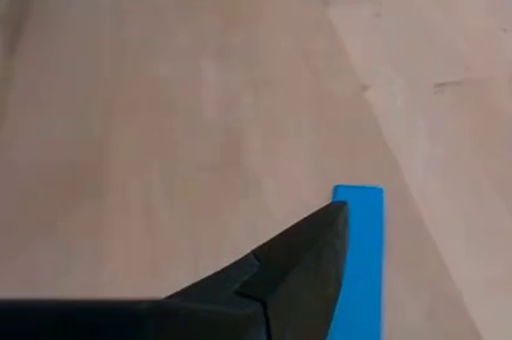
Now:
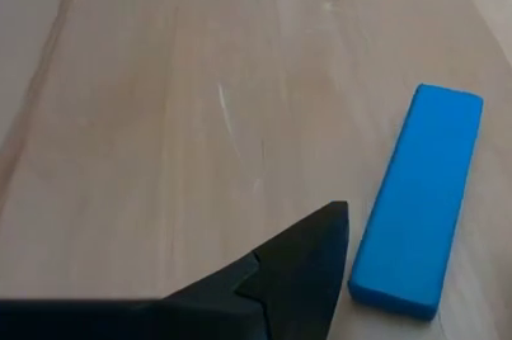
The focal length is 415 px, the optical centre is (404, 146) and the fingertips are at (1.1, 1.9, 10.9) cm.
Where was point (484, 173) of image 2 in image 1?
[390, 252]
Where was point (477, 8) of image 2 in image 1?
[368, 100]
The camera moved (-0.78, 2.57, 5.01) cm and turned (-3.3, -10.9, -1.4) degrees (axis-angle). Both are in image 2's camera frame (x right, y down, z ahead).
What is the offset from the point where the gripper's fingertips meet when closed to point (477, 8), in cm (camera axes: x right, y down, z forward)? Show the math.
In image 1: (368, 100)
Lens distortion: small
Corrected for the turn = (368, 100) rotated by (3.3, 10.9, 1.4) degrees = (449, 76)
Disparity in y = 76 - 8 = 68 px
Pixels from centre = 76 - 146 = -70 px
Depth = (focal length * move down - pixels from centre * move ahead) / disparity = (415 * 2.57 - (-70) * 5.01) / 68 = (1066.55 - (-350.7)) / 68 = 1417.25 / 68 = 20.8 cm
Right of the camera = (x - centre x) * depth / focal length = (477 - 404) * 20.8 / 415 = 3.7 cm
Down from the camera = (y - centre y) * depth / focal length = (8 - 146) * 20.8 / 415 = -6.9 cm
From the fingertips = (right, down, depth) - fingertips = (3.7, -6.9, 20.8) - (1.1, 1.9, 10.9) = (2.6, -8.8, 9.9) cm
Between the fingers? no
